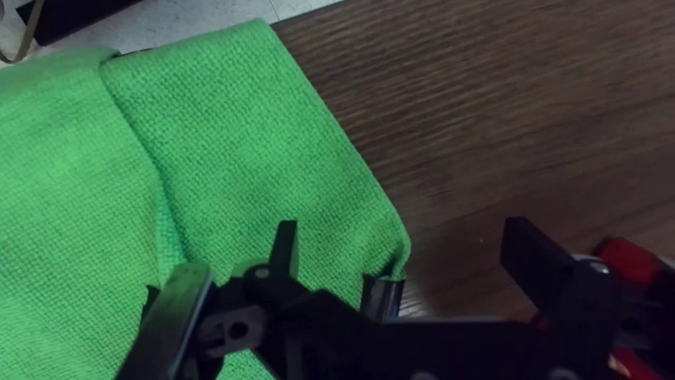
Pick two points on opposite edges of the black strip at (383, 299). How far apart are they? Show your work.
Physical span ~ 1.9 cm
Opposite edges: (361, 297), (400, 301)
Span in the image = sqrt((400 - 361)**2 + (301 - 297)**2) = 39 px
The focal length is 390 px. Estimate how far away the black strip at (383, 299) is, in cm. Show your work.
Distance = focal length * physical span / span in the image = 390 * 1.9 / 39 = 19.0 cm
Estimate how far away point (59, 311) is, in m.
0.175
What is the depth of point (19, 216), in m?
0.162
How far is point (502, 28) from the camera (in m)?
0.166
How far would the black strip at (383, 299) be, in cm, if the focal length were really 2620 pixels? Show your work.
Distance = focal length * physical span / span in the image = 2620 * 1.9 / 39 = 127.6 cm
